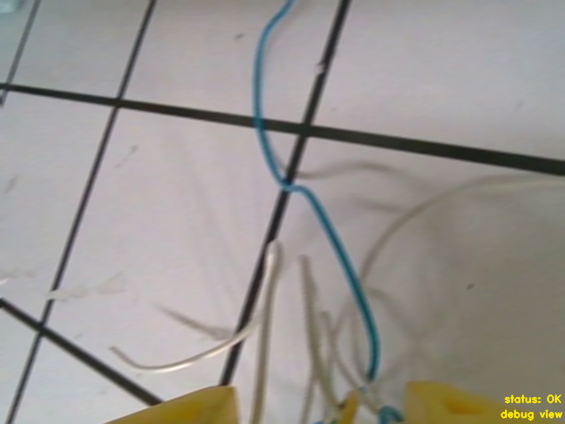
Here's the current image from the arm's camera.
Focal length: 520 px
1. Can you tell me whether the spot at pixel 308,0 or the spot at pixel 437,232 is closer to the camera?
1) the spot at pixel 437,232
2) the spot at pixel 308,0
1) the spot at pixel 437,232
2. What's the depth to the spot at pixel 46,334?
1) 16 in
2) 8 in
2) 8 in
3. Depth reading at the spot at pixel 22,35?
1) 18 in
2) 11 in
2) 11 in
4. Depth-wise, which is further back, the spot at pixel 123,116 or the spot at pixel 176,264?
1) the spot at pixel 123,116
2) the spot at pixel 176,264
1) the spot at pixel 123,116
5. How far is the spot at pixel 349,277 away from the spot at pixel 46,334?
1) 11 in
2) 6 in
2) 6 in
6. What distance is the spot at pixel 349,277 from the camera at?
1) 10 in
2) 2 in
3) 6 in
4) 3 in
3) 6 in
